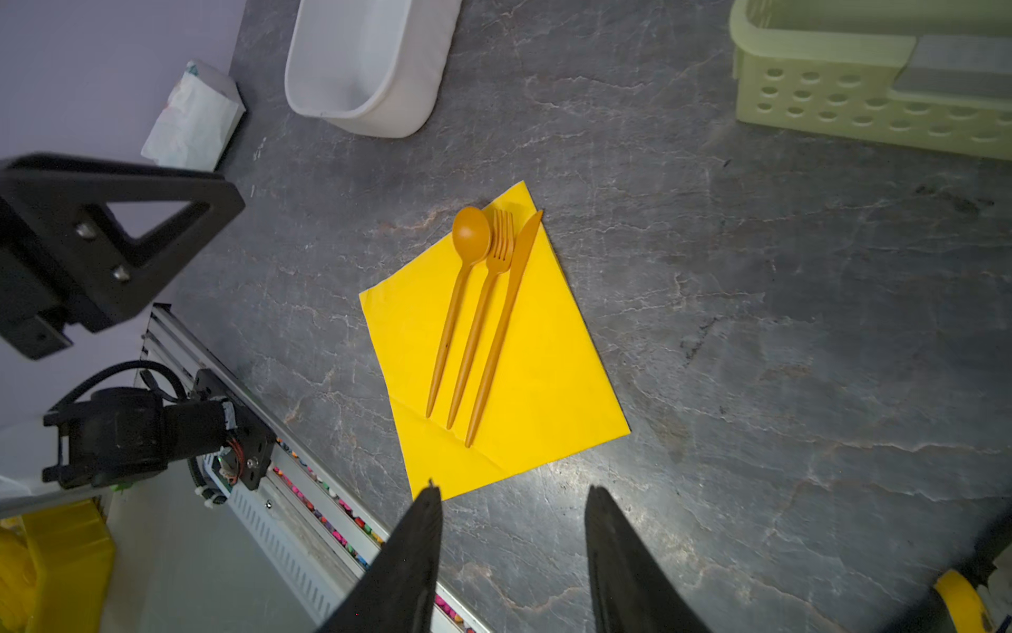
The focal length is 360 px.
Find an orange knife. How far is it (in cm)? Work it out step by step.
Pixel: (525, 240)
Opposite edges: (464, 441), (533, 215)
Apparent size = √((533 − 464)² + (441 − 215)²) = 236 px
Physical size ≈ 18.2 cm
Distance from the camera = focal length × physical size / apparent size = 360 × 18.2 / 236 = 27.8 cm
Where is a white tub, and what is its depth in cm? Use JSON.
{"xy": [367, 54], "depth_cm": 39.9}
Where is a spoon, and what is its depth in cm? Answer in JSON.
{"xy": [472, 229], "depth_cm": 29.3}
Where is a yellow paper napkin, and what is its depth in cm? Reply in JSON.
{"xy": [553, 412], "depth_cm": 26.5}
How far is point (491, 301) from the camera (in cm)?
29.8
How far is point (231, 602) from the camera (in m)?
0.437
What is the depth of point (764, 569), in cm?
20.1
